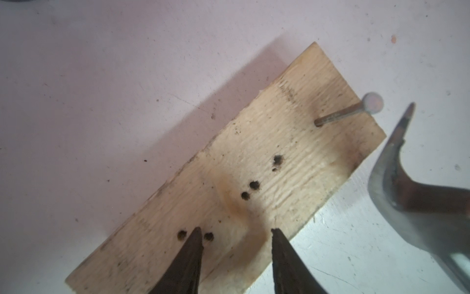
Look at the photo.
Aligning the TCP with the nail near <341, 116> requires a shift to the right.
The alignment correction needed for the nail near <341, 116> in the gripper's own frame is 6.2 centimeters to the right and 5.8 centimeters up.
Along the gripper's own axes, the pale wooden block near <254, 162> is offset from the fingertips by 1.2 centimeters to the right, 3.2 centimeters up and 2.5 centimeters forward.
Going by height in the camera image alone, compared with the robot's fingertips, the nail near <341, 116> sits higher.
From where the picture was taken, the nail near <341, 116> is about 9.7 centimeters away.
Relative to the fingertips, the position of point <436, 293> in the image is lower.
